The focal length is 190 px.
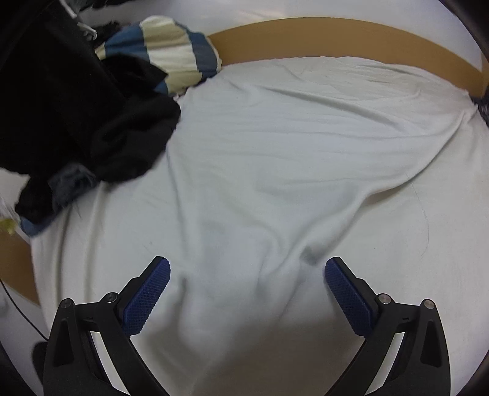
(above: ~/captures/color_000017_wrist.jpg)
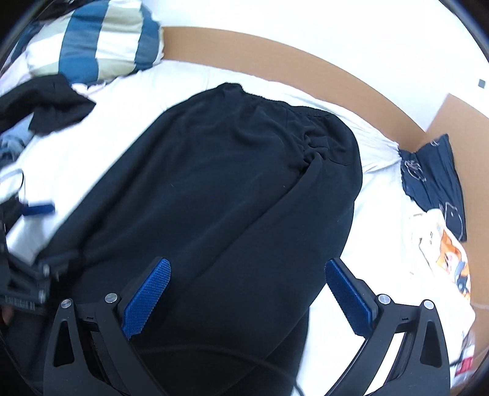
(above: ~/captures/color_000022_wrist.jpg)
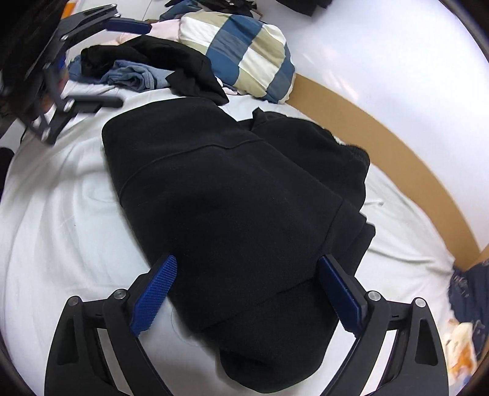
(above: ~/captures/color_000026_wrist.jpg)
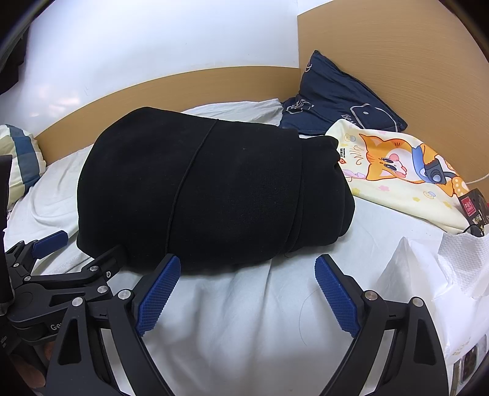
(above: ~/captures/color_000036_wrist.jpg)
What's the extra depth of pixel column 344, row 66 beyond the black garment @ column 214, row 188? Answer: Approx. 33.5 cm
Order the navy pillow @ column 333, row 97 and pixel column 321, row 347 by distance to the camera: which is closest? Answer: Pixel column 321, row 347
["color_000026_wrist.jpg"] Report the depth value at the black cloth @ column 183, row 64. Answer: Approx. 41.1 cm
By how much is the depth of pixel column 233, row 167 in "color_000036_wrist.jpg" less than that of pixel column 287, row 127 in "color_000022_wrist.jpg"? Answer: 23.7 cm
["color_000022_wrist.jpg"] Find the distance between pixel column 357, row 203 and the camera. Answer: Approx. 31.4 cm
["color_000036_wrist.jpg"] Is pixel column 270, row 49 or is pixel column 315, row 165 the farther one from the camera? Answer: Pixel column 270, row 49
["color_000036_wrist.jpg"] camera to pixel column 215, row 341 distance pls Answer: Approx. 11.3 cm
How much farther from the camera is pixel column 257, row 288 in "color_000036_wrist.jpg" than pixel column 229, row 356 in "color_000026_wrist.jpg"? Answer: 5.9 cm
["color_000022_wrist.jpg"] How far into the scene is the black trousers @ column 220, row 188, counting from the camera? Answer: Approx. 20.8 cm
